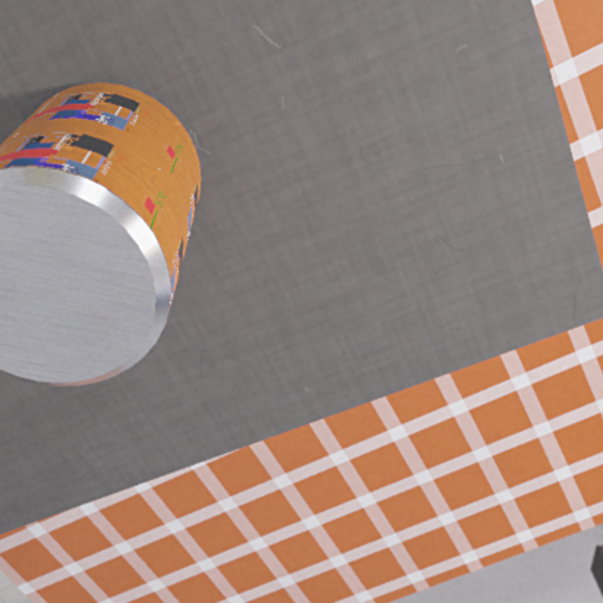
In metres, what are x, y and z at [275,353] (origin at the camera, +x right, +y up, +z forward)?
(-0.012, -0.025, 0.379)

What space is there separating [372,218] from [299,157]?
4.2cm

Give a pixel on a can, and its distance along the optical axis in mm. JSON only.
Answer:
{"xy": [68, 239], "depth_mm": 230}

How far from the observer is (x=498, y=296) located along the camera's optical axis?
14.43 inches

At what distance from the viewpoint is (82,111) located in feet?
0.903

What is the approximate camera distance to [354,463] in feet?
1.351

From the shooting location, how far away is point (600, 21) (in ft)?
1.019

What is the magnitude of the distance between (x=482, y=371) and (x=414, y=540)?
0.379 ft

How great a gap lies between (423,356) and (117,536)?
0.645 ft

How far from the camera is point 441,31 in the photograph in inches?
12.24

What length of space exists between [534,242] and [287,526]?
0.202m

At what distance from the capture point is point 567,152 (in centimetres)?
33.5

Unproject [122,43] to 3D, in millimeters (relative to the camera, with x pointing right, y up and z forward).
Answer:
(-69, 100, 311)

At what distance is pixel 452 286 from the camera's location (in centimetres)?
36.4

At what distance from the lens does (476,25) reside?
1.018 feet
